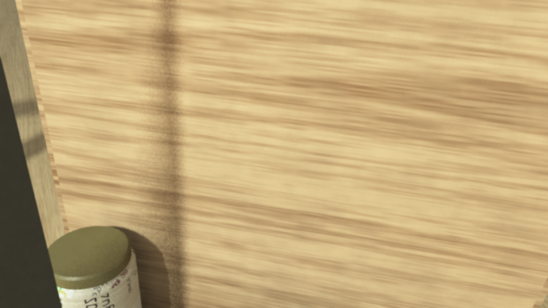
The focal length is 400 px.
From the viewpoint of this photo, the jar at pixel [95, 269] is 362 mm away.
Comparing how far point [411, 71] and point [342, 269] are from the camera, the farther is point [342, 269].
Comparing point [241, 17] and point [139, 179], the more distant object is point [139, 179].
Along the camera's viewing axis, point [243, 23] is 315 mm out.
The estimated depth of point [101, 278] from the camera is 361 mm.
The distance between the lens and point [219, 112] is 353 mm.
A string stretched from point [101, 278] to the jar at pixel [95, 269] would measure 10 mm.
